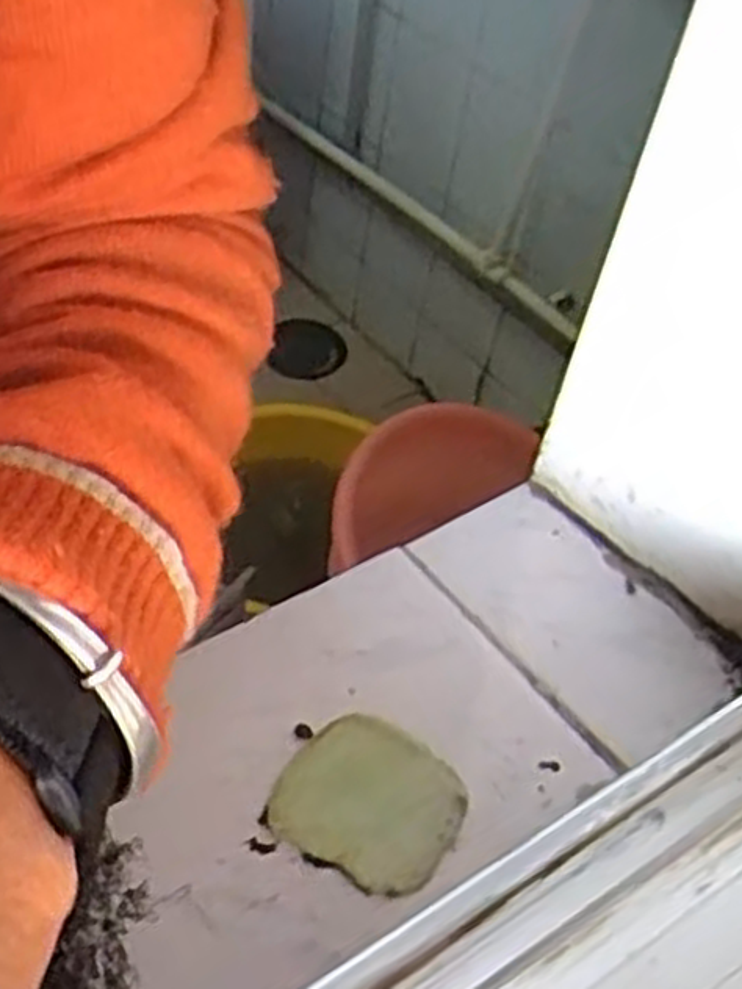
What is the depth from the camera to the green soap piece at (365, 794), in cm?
29.5
